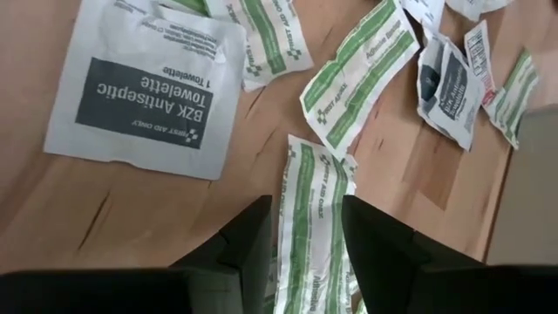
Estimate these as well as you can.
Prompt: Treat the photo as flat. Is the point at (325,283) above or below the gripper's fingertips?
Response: The point at (325,283) appears below the gripper's fingertips in the photo.

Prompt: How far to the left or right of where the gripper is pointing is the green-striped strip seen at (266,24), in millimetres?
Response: 17 mm left to line up with the green-striped strip seen at (266,24).

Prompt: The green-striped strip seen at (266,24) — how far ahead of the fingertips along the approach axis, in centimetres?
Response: That'd be 2.3 cm.

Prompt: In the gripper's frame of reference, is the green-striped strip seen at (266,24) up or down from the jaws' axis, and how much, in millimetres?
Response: For the arm to point straight at the green-striped strip seen at (266,24), its up/down shift in the tool frame is 66 mm up.

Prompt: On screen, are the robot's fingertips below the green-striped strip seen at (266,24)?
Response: Yes.

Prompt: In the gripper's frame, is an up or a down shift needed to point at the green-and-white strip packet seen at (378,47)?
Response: To aim directly at the green-and-white strip packet seen at (378,47), the end effector must shift, in its own frame, up.

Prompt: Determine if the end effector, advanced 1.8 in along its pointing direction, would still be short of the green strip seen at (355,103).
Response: no

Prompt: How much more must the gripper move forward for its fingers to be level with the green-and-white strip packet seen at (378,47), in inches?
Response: That'd be 2.1 in.

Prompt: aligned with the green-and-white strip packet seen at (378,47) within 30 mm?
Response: no

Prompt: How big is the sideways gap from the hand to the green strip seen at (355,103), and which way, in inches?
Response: Maybe 0.9 in right.

